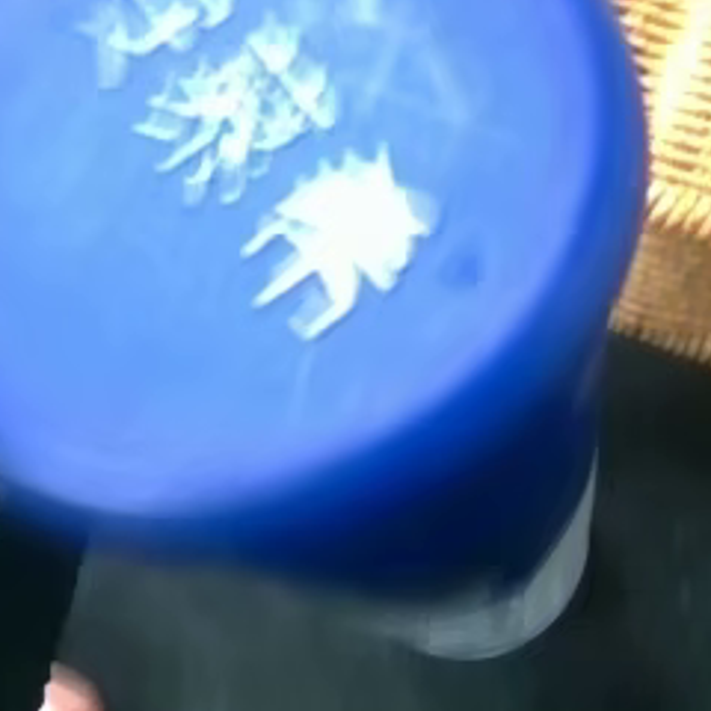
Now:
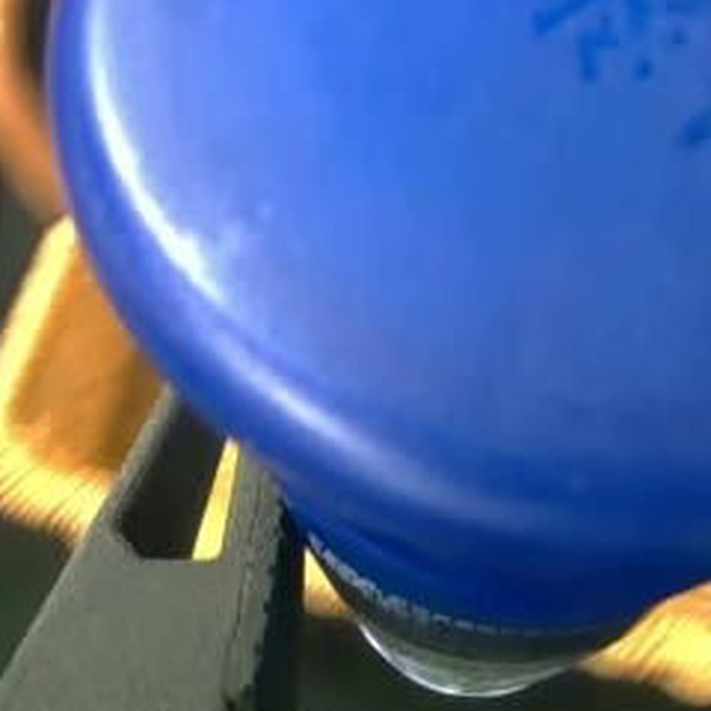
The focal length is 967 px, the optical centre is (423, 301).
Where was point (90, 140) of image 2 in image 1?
moved
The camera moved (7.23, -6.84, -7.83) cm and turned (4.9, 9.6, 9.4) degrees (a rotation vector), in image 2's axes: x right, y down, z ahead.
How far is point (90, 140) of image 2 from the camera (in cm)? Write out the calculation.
In image 1: it moved, so can't triangulate
Depth ≈ 5.9 cm
